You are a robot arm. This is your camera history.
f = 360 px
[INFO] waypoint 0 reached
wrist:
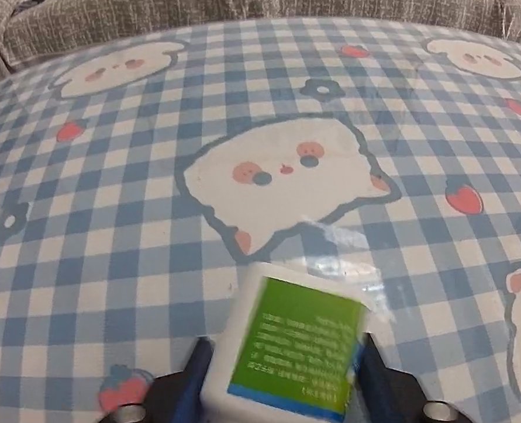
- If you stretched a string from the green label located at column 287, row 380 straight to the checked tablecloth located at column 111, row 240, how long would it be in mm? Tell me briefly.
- Around 117 mm, point to point.
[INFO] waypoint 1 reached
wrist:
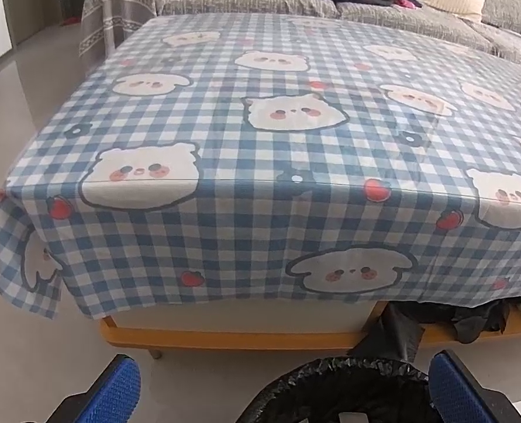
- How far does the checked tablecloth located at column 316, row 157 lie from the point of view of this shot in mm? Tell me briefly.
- Close to 301 mm.
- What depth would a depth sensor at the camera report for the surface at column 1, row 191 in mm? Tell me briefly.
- It's about 275 mm away.
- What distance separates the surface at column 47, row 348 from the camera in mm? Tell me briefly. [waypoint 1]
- I'd estimate 624 mm.
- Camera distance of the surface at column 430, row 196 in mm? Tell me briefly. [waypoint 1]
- Somewhere near 277 mm.
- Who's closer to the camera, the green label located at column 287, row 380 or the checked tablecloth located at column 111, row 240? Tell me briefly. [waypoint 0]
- The green label, by the look of it.
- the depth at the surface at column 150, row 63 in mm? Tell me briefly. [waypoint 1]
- 470 mm.
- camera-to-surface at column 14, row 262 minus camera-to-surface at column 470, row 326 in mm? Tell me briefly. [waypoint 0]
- 30 mm.
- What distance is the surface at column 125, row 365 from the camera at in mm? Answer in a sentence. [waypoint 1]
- The camera is 96 mm from the surface at column 125, row 365.
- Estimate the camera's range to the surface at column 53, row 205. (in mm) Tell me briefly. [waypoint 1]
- It's roughly 274 mm from the lens.
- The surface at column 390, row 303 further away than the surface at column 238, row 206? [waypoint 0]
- no
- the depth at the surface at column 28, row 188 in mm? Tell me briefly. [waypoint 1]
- Roughly 271 mm from the viewpoint.
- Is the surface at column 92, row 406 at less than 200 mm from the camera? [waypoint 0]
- yes
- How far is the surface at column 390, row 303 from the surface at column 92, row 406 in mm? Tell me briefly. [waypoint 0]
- Looks like 130 mm.
